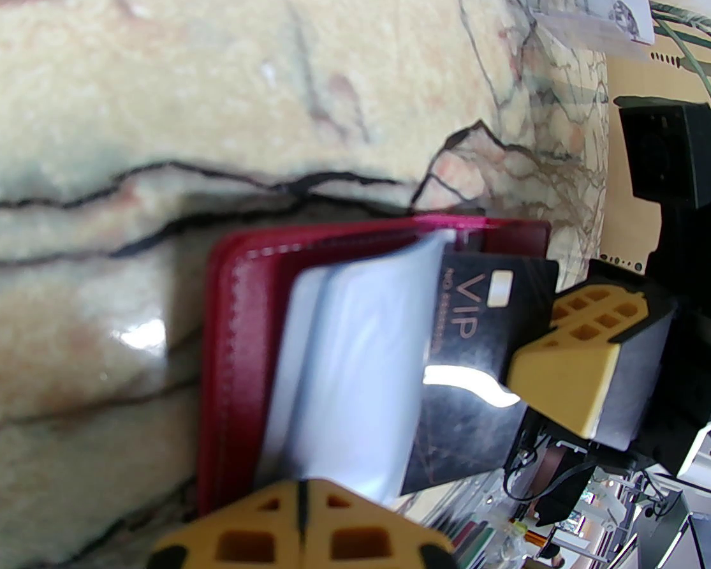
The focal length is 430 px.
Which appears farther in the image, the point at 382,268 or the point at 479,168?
the point at 479,168

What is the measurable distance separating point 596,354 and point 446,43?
105 millimetres

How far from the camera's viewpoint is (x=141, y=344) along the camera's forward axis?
0.060m

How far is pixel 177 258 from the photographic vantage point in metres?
0.062

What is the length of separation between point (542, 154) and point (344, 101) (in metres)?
0.160

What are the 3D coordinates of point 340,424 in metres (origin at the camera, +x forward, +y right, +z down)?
(0.091, -0.003, 0.031)

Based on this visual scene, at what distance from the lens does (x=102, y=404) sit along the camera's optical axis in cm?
5.6

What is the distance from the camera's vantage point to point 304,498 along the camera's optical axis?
0.077m

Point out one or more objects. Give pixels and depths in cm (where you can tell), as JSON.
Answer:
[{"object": "marble table", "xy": [89, 98], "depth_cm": 4.4}, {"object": "black card", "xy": [478, 367], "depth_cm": 13.1}, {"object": "clear sleeve", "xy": [345, 367]}]

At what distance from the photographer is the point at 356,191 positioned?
3.59 inches

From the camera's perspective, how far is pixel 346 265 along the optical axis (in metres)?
0.083

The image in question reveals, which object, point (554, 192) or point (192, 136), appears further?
point (554, 192)

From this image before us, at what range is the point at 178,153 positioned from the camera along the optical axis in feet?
0.188

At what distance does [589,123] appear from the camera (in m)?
0.328

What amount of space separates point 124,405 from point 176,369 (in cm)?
1.1

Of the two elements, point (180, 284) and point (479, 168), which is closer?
point (180, 284)

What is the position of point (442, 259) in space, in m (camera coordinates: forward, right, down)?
(0.112, 0.023, -0.006)

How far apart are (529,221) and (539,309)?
0.034 meters
